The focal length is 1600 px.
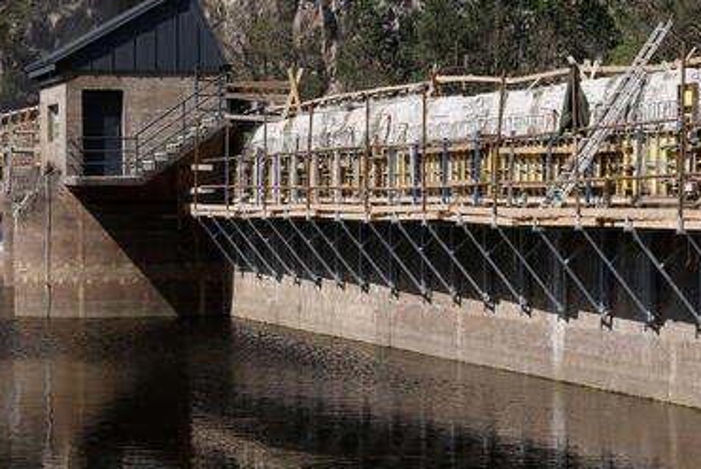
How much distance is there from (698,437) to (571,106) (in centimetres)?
828

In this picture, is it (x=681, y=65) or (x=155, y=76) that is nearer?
(x=681, y=65)

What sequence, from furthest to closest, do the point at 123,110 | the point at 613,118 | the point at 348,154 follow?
the point at 123,110, the point at 348,154, the point at 613,118

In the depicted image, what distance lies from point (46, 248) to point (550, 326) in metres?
21.5

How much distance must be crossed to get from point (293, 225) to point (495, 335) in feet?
38.4

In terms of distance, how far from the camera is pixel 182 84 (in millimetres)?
52723

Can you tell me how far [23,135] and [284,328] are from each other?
19.5 metres

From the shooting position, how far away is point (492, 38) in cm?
7942

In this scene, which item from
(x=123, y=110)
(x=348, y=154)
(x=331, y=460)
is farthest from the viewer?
(x=123, y=110)

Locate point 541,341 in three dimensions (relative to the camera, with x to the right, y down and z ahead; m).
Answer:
(4.29, 2.40, 35.80)

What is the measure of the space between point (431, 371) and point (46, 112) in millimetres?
21433

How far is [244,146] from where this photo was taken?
175 ft

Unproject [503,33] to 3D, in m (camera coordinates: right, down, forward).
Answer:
(7.65, -10.05, 79.78)

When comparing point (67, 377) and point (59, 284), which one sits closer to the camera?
point (67, 377)

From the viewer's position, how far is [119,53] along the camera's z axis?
52611 mm

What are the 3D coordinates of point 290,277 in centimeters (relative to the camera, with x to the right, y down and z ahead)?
(-186, 131, 4934)

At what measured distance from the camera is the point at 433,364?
39.2m

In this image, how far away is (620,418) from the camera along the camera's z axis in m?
30.1

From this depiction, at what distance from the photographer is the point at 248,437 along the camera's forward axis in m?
30.0

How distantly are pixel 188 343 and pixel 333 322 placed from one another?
14.1 feet

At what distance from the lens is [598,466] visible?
2613cm

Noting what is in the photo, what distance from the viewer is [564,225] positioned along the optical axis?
32.3 metres

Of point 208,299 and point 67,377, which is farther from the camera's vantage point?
point 208,299
